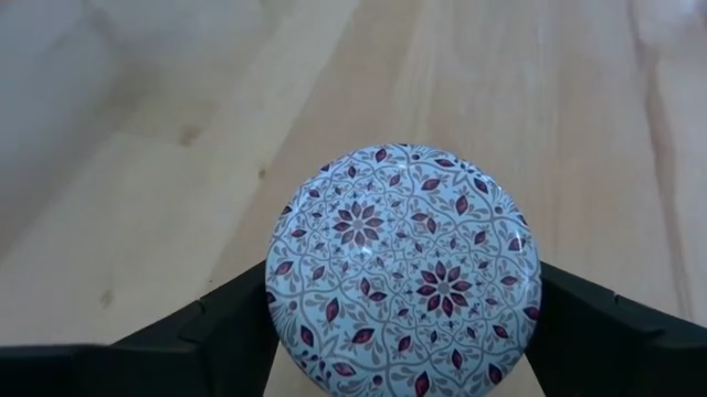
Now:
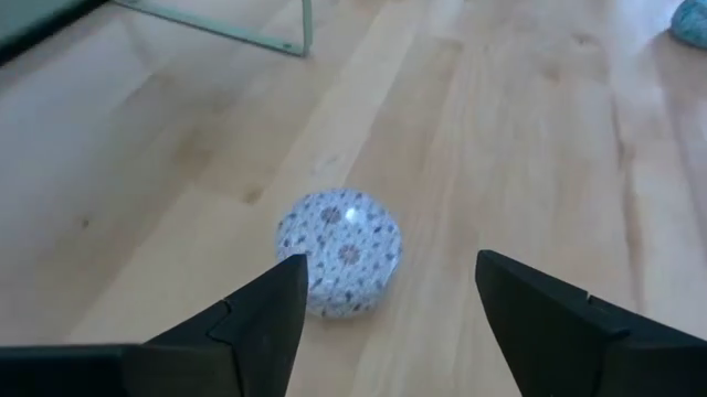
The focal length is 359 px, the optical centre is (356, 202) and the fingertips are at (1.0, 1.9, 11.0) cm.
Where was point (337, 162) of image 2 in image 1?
[289, 95]
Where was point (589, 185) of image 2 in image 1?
[601, 90]
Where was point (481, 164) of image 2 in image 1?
[461, 77]
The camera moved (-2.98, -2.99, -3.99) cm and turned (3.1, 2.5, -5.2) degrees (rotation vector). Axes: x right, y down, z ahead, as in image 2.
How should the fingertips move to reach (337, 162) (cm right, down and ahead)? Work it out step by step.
Same point in image 1: (289, 95)
Lens distortion: small
With the camera's turn undone = (289, 95) rotated by (-3.1, -2.5, 5.2) degrees = (283, 109)
Shift in x = 283 - 337 = -54 px
Pixels from centre = 283 - 356 = -73 px
Depth = (focal length * move right - pixels from centre * move ahead) / shift = (359 * (-2.98) - (-73) * (-3.99)) / (-54) = (-1069.82 - 291.27) / (-54) = -1361.09 / (-54) = 25.2 cm
Right of the camera = (x - centre x) * depth / focal length = (337 - 356) * 25.2 / 359 = -1.3 cm
Down from the camera = (y - centre y) * depth / focal length = (162 - 202) * 25.2 / 359 = -2.8 cm
From the fingertips = (right, down, depth) - fingertips = (-1.3, -2.8, 25.2) - (1.0, 1.9, 11.0) = (-2.3, -4.7, 14.2) cm
If I closed now, would that point be between the fingertips? no
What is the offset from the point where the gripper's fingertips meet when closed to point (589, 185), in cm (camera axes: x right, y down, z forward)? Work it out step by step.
Same point in image 1: (601, 90)
Lens distortion: small
With the camera's turn undone = (601, 90) rotated by (-3.1, -2.5, 5.2) degrees = (583, 135)
Shift in y = 135 - 185 = -50 px
Pixels from centre = 135 - 202 = -67 px
Depth = (focal length * move down - pixels from centre * move ahead) / shift = (359 * (-2.99) - (-67) * (-3.99)) / (-50) = (-1073.41 - 267.33) / (-50) = -1340.74 / (-50) = 26.8 cm
Right of the camera ≈ 17.6 cm
Down from the camera ≈ -1.2 cm
From the fingertips = (right, down, depth) - fingertips = (17.6, -1.2, 26.8) - (1.0, 1.9, 11.0) = (16.6, -3.1, 15.8) cm
If I closed now, would that point be between the fingertips? no
